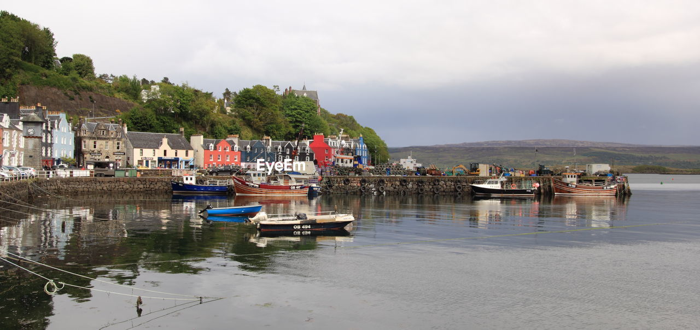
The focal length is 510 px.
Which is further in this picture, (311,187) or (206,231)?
(311,187)

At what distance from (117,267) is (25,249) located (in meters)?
6.91

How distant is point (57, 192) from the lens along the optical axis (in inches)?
2470

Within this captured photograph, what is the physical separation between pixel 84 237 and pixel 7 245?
436cm

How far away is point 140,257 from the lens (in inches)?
1054

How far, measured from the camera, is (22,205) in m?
46.5

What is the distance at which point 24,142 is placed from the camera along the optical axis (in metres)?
63.6

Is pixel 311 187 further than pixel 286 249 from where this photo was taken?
Yes

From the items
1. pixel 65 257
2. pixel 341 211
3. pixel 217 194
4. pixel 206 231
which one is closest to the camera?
pixel 65 257

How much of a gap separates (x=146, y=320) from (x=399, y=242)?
1912cm

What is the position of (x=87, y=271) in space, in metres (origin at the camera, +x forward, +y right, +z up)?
(23.38, -11.90, -4.83)

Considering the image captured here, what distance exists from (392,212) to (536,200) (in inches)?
1219

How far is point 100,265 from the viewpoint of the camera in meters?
24.6

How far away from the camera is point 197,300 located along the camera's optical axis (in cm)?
1988

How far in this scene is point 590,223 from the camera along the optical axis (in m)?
46.5

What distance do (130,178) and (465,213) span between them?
46.2 metres

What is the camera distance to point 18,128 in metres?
60.0

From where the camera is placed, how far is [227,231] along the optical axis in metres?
36.8

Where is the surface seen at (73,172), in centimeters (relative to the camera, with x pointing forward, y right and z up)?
(6856, -3688, -98)

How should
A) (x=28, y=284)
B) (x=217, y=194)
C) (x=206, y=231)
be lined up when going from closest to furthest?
(x=28, y=284) → (x=206, y=231) → (x=217, y=194)

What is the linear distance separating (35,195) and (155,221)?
81.2 feet

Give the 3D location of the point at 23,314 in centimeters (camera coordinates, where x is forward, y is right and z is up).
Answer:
(1734, -1100, -504)

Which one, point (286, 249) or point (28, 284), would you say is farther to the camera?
point (286, 249)
